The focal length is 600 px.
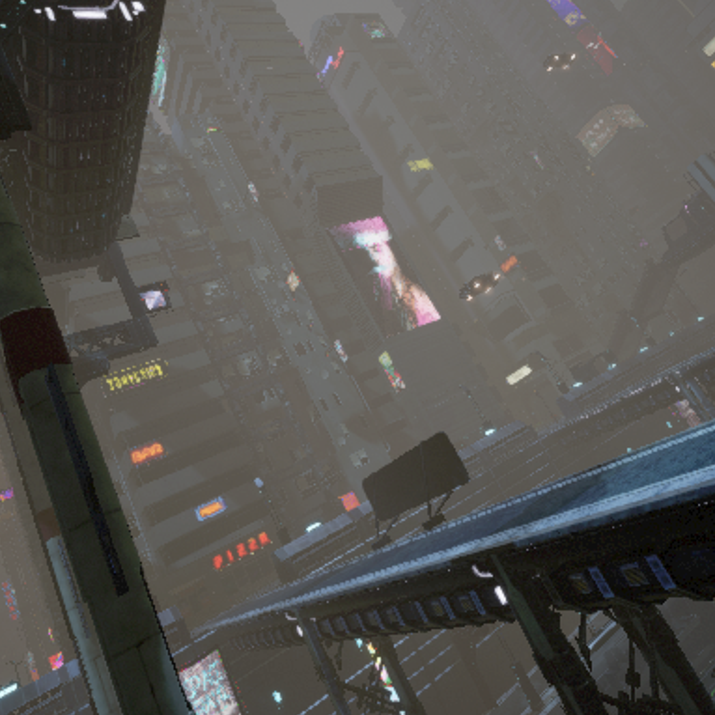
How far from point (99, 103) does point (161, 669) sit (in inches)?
620

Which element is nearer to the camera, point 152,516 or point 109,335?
point 109,335

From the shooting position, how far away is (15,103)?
1219 cm

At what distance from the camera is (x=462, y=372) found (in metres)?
64.7

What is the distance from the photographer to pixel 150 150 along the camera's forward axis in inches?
2442

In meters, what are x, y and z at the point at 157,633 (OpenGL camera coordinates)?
(-2.86, -3.88, -8.95)

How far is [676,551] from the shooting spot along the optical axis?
9.97 m

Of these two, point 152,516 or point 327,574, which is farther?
point 152,516

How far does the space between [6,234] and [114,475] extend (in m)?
41.6

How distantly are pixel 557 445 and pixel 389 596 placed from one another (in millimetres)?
36779

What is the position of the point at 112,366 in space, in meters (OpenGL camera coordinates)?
(-20.00, -0.57, -48.63)

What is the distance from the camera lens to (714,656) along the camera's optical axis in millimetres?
27262

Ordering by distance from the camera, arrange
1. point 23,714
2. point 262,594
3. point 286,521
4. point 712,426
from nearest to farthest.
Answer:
point 712,426, point 23,714, point 262,594, point 286,521

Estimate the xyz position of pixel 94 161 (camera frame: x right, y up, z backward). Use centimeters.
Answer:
(-903, 675, -1961)

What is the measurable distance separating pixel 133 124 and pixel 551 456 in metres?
41.7

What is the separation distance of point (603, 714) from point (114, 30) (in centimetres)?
1976

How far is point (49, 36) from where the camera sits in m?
14.8

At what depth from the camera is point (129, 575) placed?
29.6 ft

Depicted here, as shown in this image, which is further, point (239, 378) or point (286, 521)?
point (239, 378)

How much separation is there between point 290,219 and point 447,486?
1974 inches

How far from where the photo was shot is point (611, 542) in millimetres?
10564

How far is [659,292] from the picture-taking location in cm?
6799

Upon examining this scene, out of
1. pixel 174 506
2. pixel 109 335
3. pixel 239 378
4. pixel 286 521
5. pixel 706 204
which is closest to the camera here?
pixel 109 335
